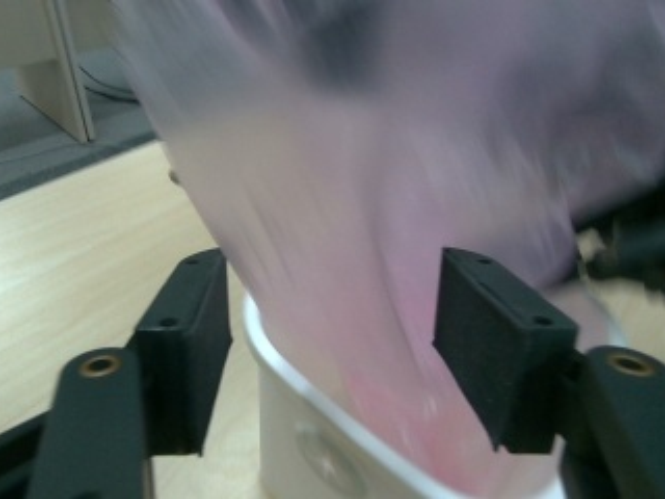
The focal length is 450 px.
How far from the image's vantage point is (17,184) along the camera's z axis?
1438 mm

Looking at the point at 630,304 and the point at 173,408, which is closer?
the point at 173,408

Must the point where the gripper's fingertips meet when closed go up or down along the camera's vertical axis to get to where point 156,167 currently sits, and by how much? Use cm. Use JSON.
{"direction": "up", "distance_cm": 10.0}

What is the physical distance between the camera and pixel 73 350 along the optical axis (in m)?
0.312

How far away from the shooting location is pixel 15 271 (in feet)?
1.165

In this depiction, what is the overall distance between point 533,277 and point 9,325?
0.349 m

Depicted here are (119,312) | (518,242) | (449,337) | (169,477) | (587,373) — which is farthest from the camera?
(119,312)

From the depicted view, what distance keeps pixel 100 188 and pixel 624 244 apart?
453mm

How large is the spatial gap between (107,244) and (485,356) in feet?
1.274

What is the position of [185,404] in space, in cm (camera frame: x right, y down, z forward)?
(-2.4, 2.5, 7.2)

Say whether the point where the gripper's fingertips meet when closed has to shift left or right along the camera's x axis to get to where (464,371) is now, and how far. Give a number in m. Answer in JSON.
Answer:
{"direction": "right", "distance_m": 0.026}

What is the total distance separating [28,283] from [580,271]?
0.382m

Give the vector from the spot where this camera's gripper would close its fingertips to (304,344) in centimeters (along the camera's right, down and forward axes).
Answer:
(-1.0, 2.4, 3.7)

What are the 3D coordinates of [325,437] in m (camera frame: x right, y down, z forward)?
(-0.003, 0.064, 0.154)

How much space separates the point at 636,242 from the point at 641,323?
1.043 feet

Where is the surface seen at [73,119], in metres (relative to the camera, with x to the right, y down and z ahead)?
(-0.966, -0.486, 1.606)

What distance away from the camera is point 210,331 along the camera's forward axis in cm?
8.3

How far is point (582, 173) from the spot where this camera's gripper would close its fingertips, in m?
0.119

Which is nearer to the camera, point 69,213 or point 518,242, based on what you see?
point 518,242

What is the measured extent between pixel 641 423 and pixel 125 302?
0.357 meters

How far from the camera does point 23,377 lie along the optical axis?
0.950 ft

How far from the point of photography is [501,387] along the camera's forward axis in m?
0.078

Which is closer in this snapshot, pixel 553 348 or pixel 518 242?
pixel 553 348

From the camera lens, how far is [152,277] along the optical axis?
1.226ft

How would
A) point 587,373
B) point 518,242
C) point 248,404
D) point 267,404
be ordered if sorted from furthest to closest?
1. point 248,404
2. point 267,404
3. point 518,242
4. point 587,373

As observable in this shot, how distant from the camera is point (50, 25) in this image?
4.502 ft

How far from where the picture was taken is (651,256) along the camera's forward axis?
6.21 inches
